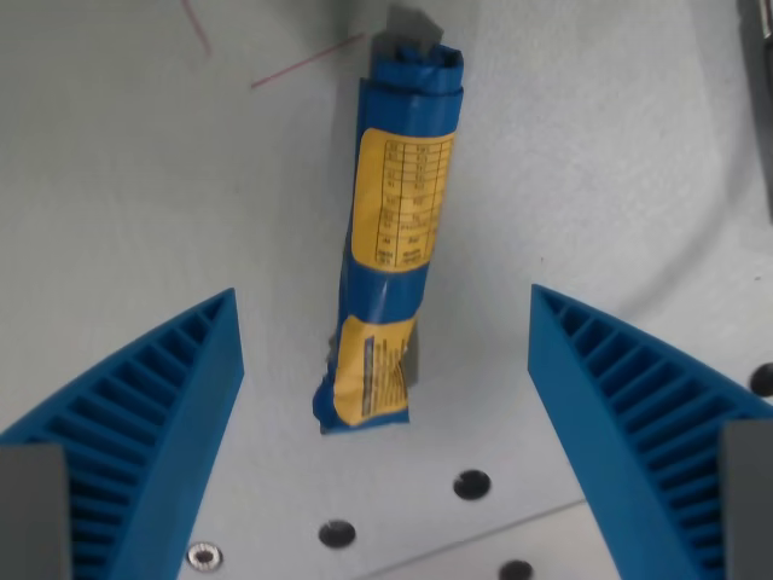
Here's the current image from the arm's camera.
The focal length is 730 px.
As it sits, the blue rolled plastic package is 36 mm tall.
